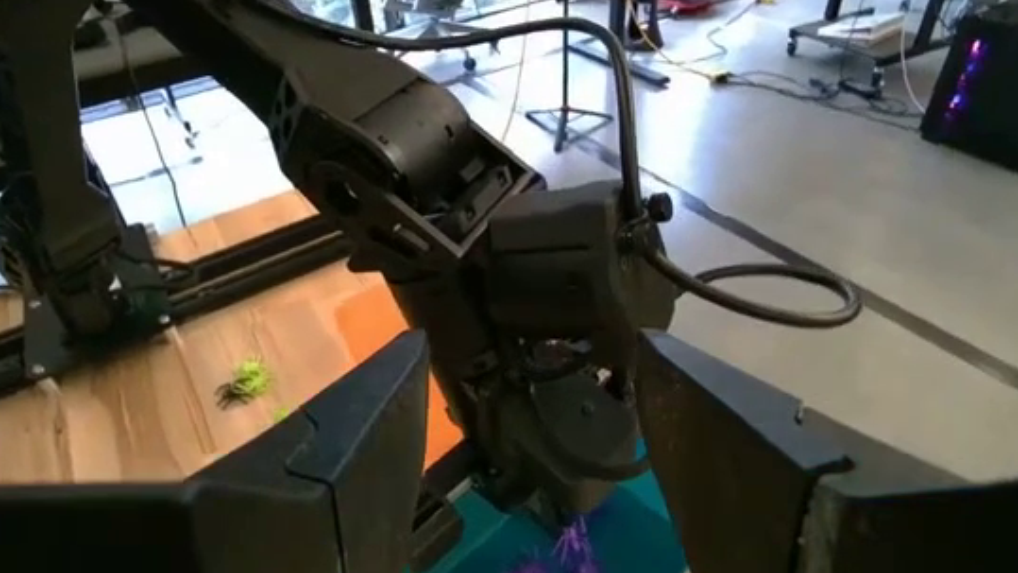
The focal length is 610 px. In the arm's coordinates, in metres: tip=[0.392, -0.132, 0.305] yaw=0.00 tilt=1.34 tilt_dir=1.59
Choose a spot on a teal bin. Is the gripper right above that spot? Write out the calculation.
Teal bin: pixel (631, 532)
Where the gripper would land: below the image
Gap right in the image ≈ 0.060 m
Gap up in the image ≈ 0.148 m
Image right, in the arm's axes = (cos(yaw), sin(yaw)) = (cos(0.00), sin(0.00)) = (1.000, 0.000)
Image up, in the arm's axes = (-sin(yaw), cos(yaw)) = (0.000, 1.000)
Move = gap right × image right + gap up × image up = 0.060 × (1.000, 0.000) + 0.148 × (0.000, 1.000) = (0.060, 0.148) m
New position = tip + move = (0.392, -0.132) + (0.060, 0.148) = (0.452, 0.016) m
Length of the move = √(0.060² + 0.148²) = 0.160 m
Lined up (within 0.02 m)? 0.160 ≥ 0.02, so no
